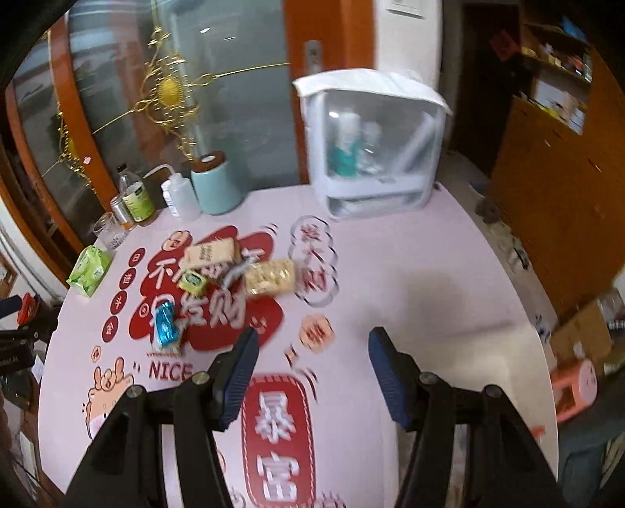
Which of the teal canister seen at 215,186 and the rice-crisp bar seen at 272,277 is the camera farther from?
the teal canister
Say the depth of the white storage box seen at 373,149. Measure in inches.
15.7 inches
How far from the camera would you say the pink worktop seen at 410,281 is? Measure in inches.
15.7 inches
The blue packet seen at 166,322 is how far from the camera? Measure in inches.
13.2 inches
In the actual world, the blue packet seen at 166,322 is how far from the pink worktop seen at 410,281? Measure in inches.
16.7 inches
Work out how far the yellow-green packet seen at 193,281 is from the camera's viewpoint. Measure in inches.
15.9 inches
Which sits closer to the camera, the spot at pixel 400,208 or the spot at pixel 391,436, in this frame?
the spot at pixel 391,436
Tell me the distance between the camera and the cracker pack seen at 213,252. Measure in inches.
17.9 inches
